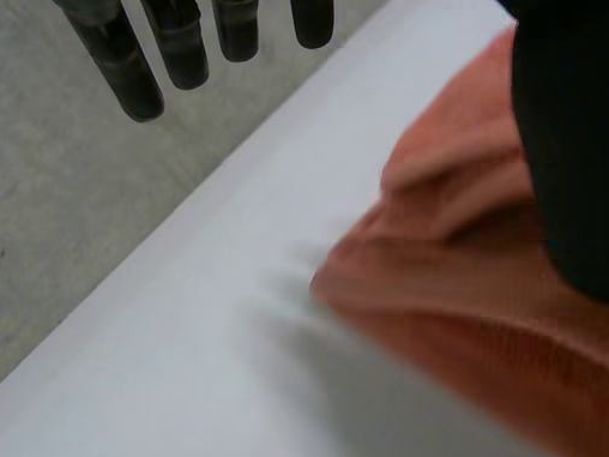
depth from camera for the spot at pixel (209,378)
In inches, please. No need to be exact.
10 in
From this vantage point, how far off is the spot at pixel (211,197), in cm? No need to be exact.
54 cm
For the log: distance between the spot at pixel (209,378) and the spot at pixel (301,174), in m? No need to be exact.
0.19 m
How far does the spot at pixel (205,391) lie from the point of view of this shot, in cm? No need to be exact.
24 cm
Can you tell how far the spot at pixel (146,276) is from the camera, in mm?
470 mm
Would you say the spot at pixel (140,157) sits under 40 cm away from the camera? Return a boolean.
false
